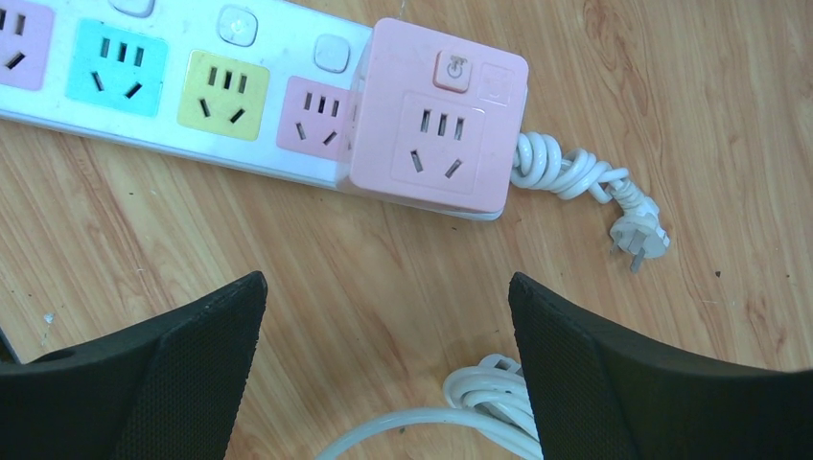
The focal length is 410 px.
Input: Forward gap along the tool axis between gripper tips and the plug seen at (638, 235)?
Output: 7.7 cm
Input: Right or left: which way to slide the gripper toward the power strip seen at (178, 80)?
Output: Left
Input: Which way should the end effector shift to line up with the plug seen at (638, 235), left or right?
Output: Right
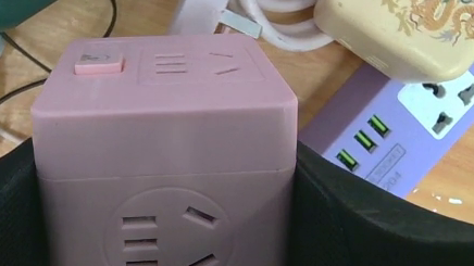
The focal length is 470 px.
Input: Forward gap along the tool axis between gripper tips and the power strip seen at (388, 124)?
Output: 4.3 cm
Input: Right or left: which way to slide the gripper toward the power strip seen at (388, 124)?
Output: Right
